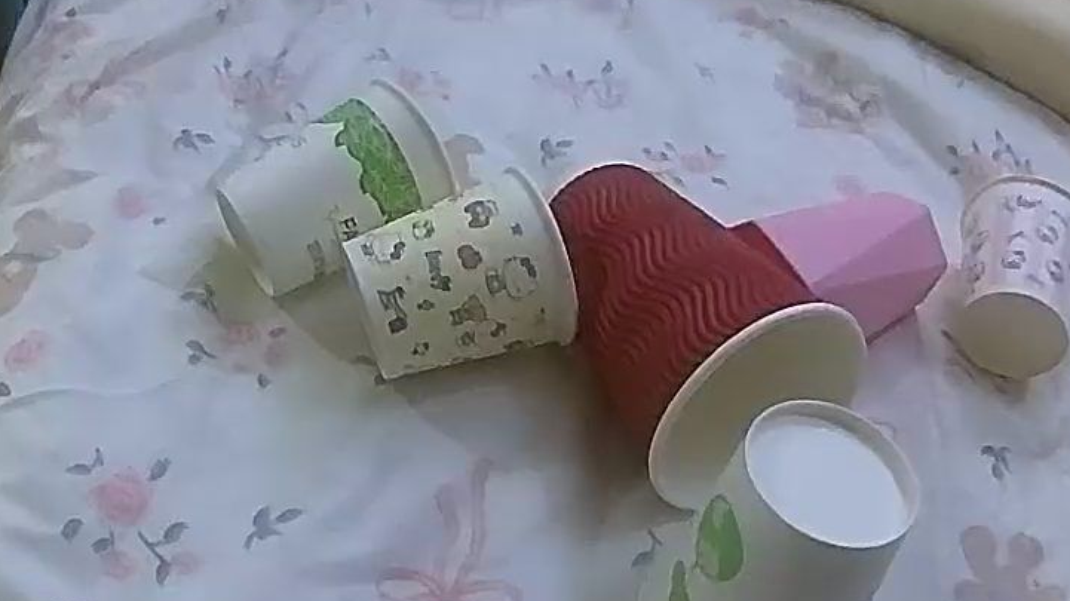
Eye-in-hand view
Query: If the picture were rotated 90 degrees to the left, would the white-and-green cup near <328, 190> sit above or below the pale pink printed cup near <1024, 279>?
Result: below
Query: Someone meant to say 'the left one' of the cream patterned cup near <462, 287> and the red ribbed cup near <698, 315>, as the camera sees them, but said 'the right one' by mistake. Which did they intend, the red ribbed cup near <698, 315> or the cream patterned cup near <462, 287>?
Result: the cream patterned cup
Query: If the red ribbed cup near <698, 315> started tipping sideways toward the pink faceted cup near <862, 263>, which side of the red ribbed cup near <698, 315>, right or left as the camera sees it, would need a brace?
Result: right
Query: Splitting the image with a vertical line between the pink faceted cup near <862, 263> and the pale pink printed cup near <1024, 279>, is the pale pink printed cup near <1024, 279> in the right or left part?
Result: right
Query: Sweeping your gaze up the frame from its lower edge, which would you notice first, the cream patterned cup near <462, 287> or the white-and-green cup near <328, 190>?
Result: the cream patterned cup
